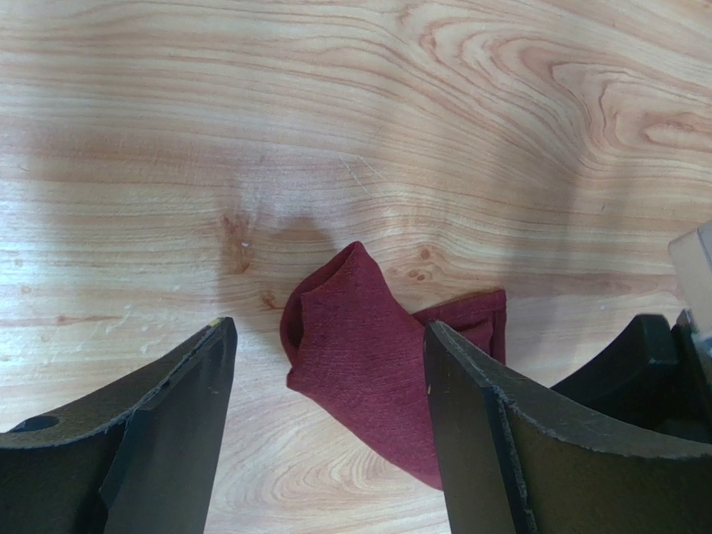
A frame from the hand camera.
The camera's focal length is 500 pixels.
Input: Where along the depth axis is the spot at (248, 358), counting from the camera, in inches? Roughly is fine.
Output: 8
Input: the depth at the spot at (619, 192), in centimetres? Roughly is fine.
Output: 29
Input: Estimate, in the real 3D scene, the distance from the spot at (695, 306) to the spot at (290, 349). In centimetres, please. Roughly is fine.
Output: 13
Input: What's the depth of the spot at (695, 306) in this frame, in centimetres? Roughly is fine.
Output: 14
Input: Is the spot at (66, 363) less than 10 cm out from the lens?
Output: No
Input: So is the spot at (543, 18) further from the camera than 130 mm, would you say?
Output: Yes
